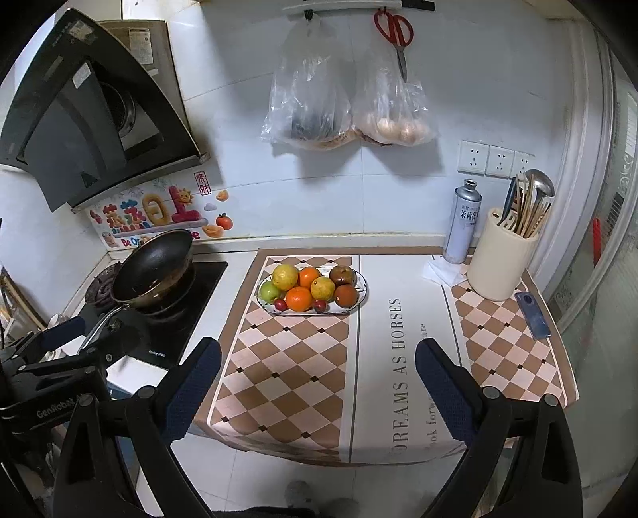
1. Let me know the depth of the spot at 458,272. A rough figure will do.
61 centimeters
2. How far back is the spot at 156,320 relative to the spot at 338,420, as seen by the camera? A rough figure will do.
23 centimeters
3. What is the Euclidean distance between the spot at 269,312 and the spot at 370,227? A rough figure will do.
38 centimeters
4. Which is further off, the spot at 370,227 or the spot at 340,458?
the spot at 370,227
5. Which is at a greater distance from the camera, the spot at 405,122 or the spot at 269,312?
the spot at 269,312
6. How far are the spot at 338,420 and the spot at 458,272 from each other? A rough figure will do.
50 centimeters
